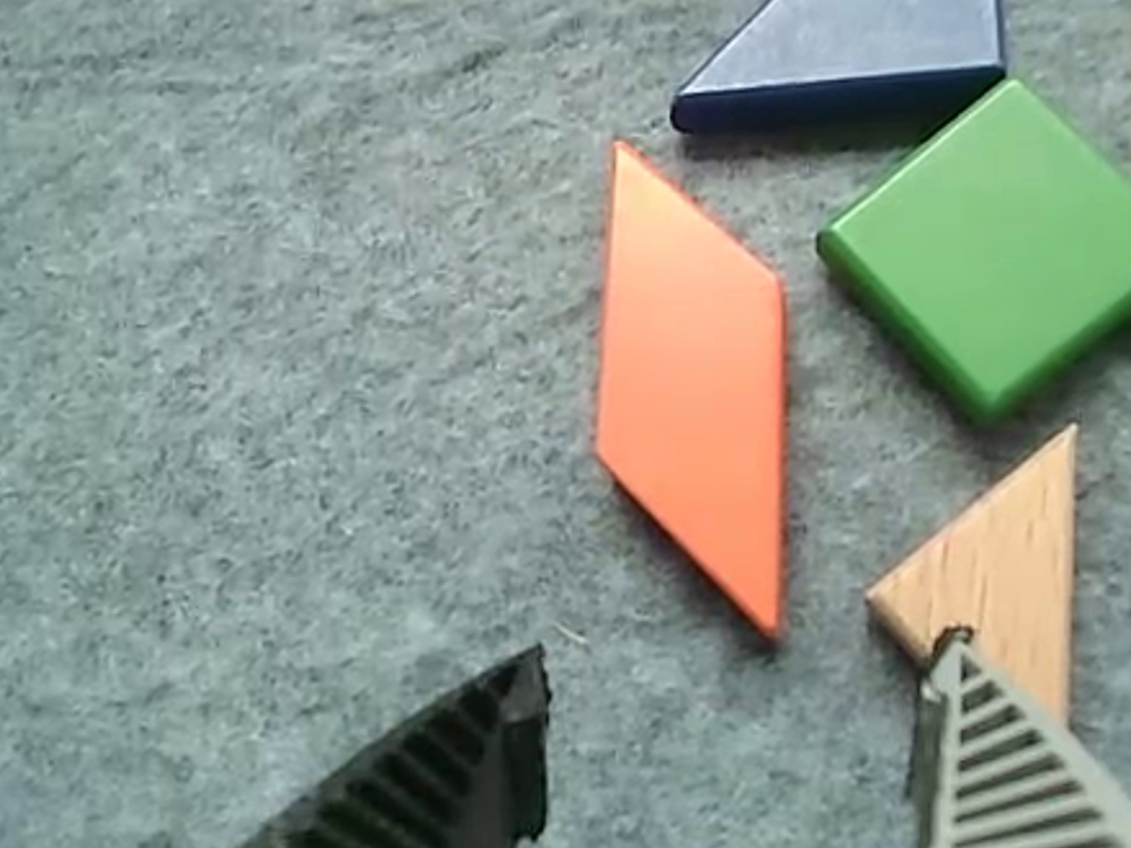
Suppose a toy car drives from the green square straight to the photo's right side. Does it have to cross the middle of the photo?
No.
To retreat from the green square, should a gripper at the image's centre head right or left in the picture?
Left.
From the camera's view, the wooden triangle at (1003, 576) is on which side of the orange parallelogram: left or right?
Right.
If the photo is revealed on screen with an upward wipe, which of the green square or the orange parallelogram shows up first?
The orange parallelogram.
If the dark blue triangle at (874, 11) and the orange parallelogram traded places, would the dark blue triangle at (874, 11) then be on the right or left of the orange parallelogram in the photo?
Left.
Which side should I shove the dark blue triangle at (874, 11) from, left or right, so it slides out of the frame across the closer side edge?
Left.
